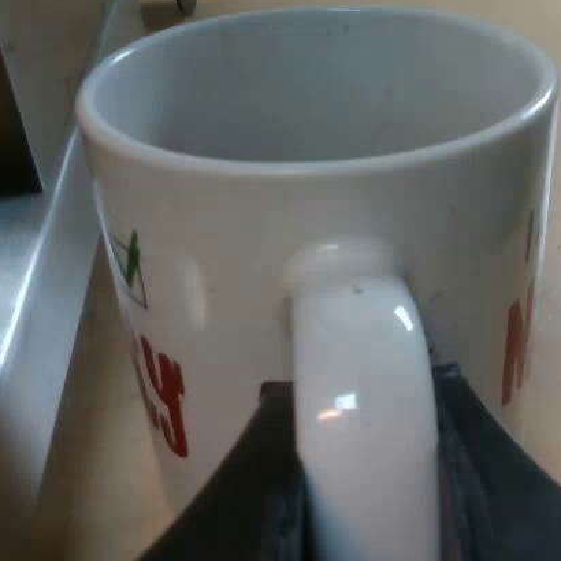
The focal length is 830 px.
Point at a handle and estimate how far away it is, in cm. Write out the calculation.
Position in the image: (366, 416)
Opposite edges: (295, 406), (432, 398)
Apparent size = √((432 − 295)² + (406 − 398)²) = 137 px
True size ≈ 1.5 cm
Depth = focal length × true size ÷ apparent size = 830 × 1.5 ÷ 137 = 9.1 cm
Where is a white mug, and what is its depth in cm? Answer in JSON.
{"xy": [323, 178], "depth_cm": 12.2}
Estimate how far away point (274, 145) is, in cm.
19.0
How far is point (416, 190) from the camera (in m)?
0.126
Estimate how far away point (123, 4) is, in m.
0.317
